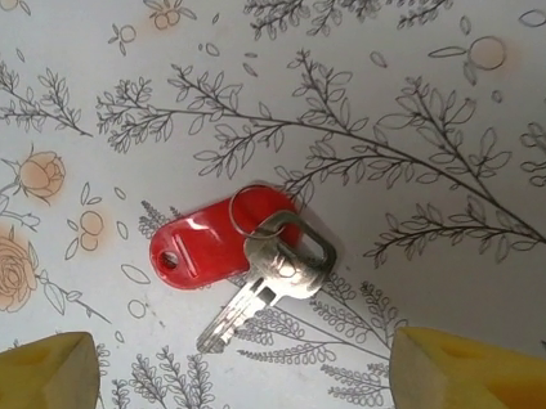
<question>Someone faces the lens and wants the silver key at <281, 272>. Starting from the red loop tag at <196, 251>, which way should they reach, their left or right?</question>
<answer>left</answer>
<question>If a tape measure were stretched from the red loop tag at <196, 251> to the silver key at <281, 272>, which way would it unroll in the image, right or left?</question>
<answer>right</answer>
